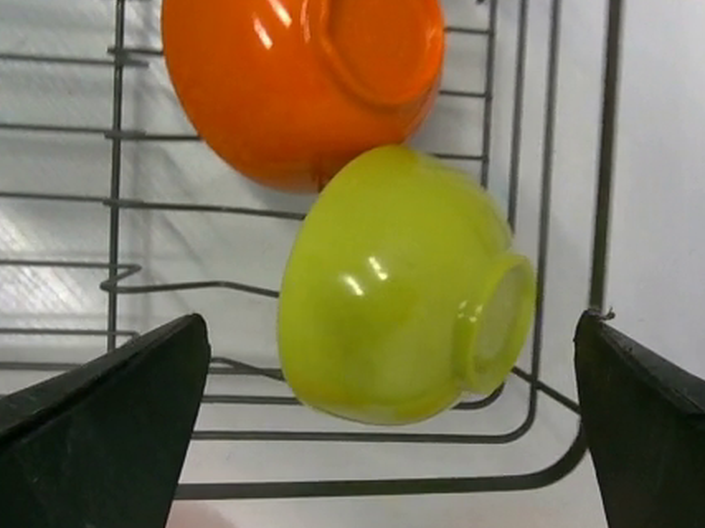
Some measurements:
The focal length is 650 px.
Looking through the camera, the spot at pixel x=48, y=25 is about 31.6 centimetres away.
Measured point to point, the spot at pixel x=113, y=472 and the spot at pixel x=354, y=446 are 24.1 centimetres apart.
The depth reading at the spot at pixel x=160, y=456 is 12.7 centimetres.
